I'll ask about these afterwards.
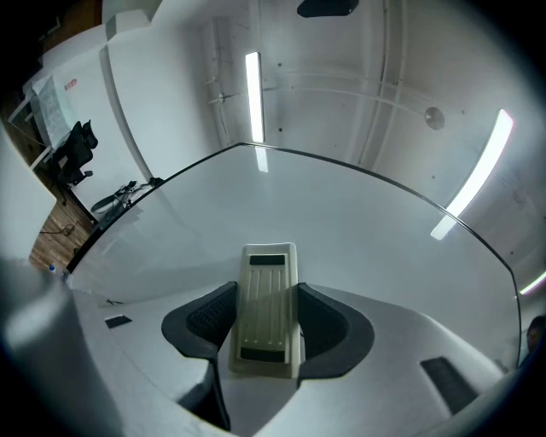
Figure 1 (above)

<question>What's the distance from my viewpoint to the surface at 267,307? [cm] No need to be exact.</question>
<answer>9 cm</answer>
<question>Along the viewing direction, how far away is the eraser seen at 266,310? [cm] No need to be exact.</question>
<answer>9 cm</answer>
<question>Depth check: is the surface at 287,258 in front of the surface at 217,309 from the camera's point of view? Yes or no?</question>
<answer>no</answer>
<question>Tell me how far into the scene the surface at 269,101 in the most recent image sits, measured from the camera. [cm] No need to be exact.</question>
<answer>168 cm</answer>
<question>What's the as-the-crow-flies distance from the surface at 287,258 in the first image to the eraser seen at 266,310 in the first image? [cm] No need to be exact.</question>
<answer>4 cm</answer>
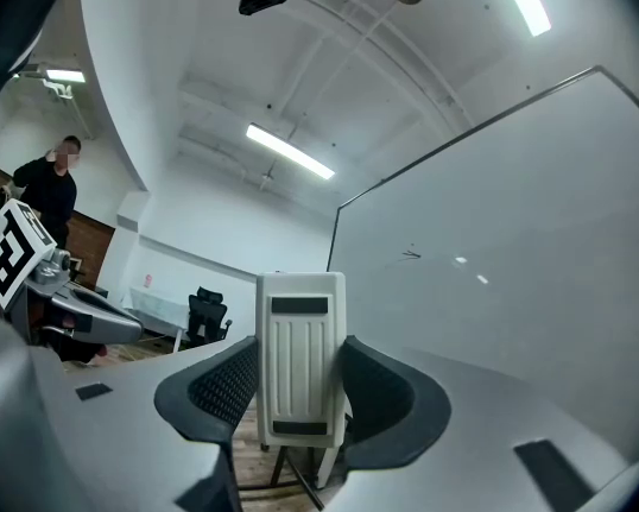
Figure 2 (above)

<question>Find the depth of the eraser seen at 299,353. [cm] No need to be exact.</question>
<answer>9 cm</answer>
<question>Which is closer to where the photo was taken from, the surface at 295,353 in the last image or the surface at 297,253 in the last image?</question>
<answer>the surface at 295,353 in the last image</answer>
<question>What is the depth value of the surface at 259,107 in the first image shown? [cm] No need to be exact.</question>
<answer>133 cm</answer>
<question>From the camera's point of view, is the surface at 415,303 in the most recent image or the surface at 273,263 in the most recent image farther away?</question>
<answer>the surface at 273,263 in the most recent image</answer>
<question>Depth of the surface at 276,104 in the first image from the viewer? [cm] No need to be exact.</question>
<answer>166 cm</answer>
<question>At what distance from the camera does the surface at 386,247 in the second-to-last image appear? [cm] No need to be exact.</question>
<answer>14 cm</answer>
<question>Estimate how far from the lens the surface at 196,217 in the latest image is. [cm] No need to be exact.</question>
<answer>256 cm</answer>
